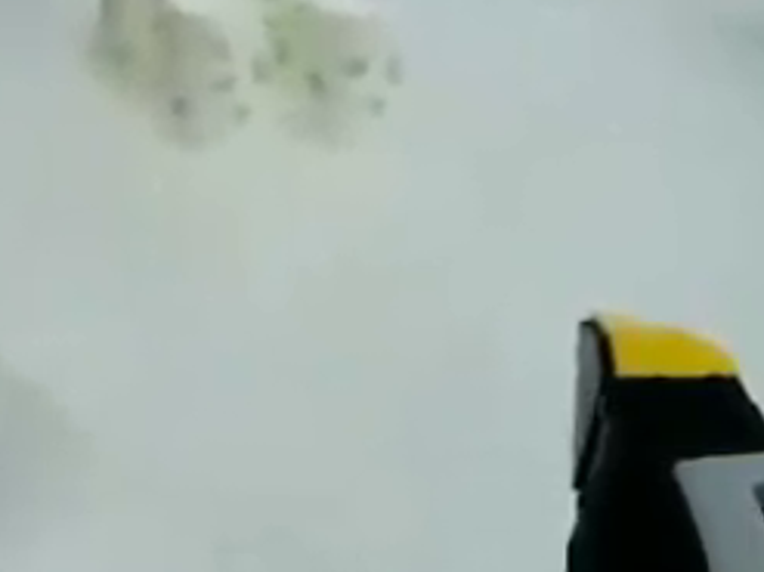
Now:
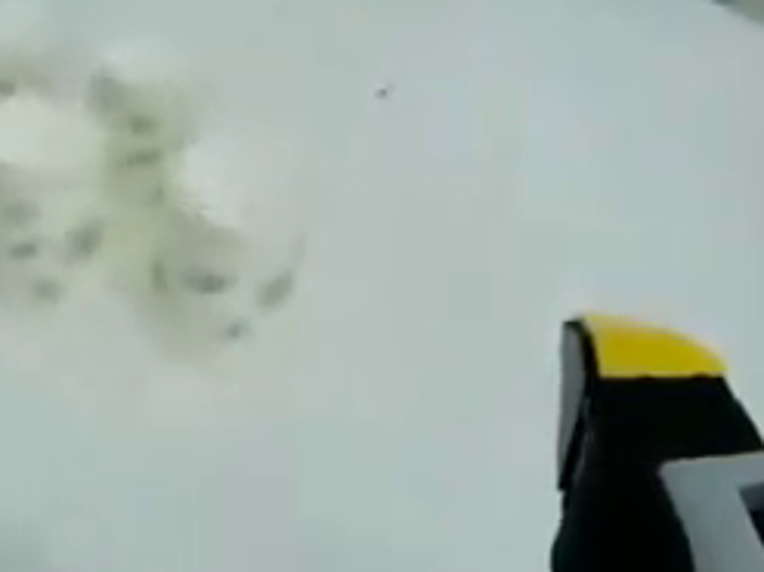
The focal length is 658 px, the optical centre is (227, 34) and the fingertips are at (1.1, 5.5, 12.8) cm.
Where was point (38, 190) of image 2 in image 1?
[230, 32]
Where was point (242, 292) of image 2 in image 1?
[378, 73]
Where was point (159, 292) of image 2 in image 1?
[315, 91]
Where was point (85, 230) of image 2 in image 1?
[258, 61]
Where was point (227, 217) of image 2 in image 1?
[361, 11]
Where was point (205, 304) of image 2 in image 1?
[353, 87]
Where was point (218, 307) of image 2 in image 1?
[362, 89]
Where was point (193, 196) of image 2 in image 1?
[330, 6]
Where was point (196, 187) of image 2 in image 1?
[336, 4]
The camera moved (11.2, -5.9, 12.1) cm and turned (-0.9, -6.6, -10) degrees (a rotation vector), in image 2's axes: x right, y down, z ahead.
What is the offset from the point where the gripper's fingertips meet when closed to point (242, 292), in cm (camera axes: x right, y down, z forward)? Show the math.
In image 1: (378, 73)
Lens distortion: small
Corrected for the turn = (378, 73) rotated by (0.9, 6.6, 10) degrees = (451, 97)
Disparity in x = 451 − 242 = 209 px
Pixels from centre = 451 − 227 = 224 px
Depth = (focal length × move right − pixels from centre × move ahead) / disparity = (658 × 11.2 − 224 × 12.1) / 209 = (7369.6 − 2710.4) / 209 = 4659.2 / 209 = 22.3 cm
Right of the camera ≈ 0.5 cm
Down from the camera ≈ 9.3 cm
From the fingertips = (right, down, depth) − fingertips = (0.5, 9.3, 22.3) − (1.1, 5.5, 12.8) = (-0.6, 3.8, 9.5) cm
Between the fingers? no
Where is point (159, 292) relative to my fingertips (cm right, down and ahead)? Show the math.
In image 1: (315, 91)
Lens distortion: significant, but it mostly cancels in the depth
Corrected for the turn = (315, 91) rotated by (0.9, 6.6, 10) degrees = (382, 103)
Disparity in x = 382 − 159 = 223 px
Pixels from centre = 382 − 227 = 155 px
Depth = (focal length × move right − pixels from centre × move ahead) / disparity = (658 × 11.2 − 155 × 12.1) / 223 = (7369.6 − 1875.5) / 223 = 5494.1 / 223 = 24.6 cm
Right of the camera ≈ -2.7 cm
Down from the camera ≈ 10.3 cm
From the fingertips = (right, down, depth) − fingertips = (-2.7, 10.3, 24.6) − (1.1, 5.5, 12.8) = (-3.8, 4.8, 11.8) cm
Between the fingers? no
